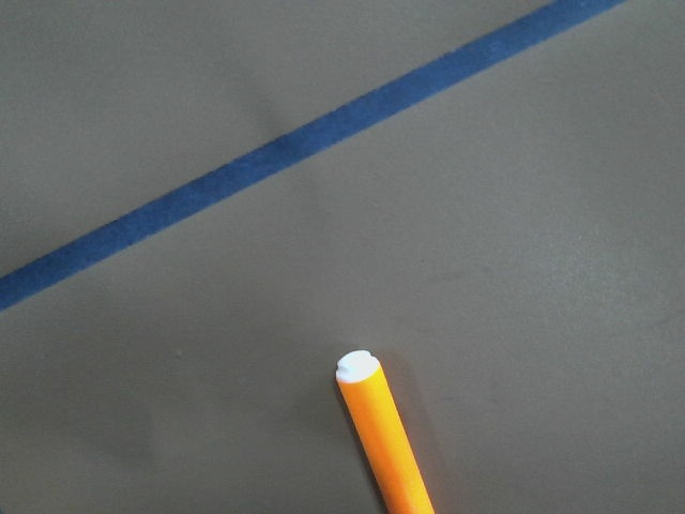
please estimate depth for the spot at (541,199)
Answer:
roughly 17.3 cm
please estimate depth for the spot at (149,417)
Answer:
roughly 17.9 cm
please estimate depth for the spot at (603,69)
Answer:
roughly 16.7 cm
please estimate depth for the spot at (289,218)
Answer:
roughly 17.0 cm
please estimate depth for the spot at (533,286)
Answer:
roughly 17.8 cm
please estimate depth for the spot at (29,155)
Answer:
roughly 16.3 cm
